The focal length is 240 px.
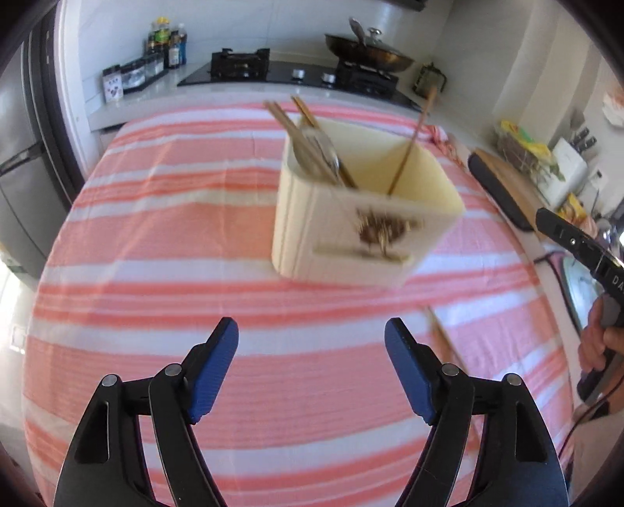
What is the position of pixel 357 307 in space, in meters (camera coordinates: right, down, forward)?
(0.049, 0.051, 0.242)

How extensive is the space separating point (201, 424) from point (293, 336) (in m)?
0.119

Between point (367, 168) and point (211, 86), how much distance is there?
1.564 feet

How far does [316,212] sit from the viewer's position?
16.8cm

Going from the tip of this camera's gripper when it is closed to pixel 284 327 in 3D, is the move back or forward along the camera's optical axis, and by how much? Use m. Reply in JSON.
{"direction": "forward", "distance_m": 0.087}

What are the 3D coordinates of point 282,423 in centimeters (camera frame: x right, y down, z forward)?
(-2.3, 13.8, 16.6)

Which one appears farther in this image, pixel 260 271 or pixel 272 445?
pixel 260 271

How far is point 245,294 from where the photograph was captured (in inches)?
8.98

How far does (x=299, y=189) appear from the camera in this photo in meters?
0.156

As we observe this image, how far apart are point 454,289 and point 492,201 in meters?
0.344

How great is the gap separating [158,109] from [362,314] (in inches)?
23.29

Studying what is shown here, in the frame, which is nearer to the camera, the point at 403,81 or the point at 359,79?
the point at 359,79

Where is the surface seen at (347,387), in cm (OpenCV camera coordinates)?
(3.4, 11.7, 19.3)

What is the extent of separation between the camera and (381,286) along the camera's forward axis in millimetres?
255

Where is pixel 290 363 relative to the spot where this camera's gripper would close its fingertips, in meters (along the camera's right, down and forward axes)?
(-0.017, 0.058, 0.068)

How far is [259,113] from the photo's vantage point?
1.425 feet

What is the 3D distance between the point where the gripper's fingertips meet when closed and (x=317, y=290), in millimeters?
115

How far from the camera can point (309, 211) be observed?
0.169 meters

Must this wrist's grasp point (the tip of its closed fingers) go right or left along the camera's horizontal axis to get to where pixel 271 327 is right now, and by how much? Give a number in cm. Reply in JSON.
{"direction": "left", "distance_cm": 3.5}

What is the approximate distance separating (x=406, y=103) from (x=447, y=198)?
2.030 feet

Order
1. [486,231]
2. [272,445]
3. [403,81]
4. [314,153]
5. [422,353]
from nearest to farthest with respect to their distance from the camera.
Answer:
[422,353] < [272,445] < [314,153] < [486,231] < [403,81]

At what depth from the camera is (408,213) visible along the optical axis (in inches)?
6.46

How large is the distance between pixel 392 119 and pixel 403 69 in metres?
0.325

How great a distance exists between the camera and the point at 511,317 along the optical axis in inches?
10.62

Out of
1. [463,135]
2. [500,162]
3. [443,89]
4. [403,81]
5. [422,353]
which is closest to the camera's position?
[422,353]

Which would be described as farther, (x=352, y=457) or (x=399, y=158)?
(x=399, y=158)

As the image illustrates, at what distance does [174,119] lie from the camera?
0.397 m
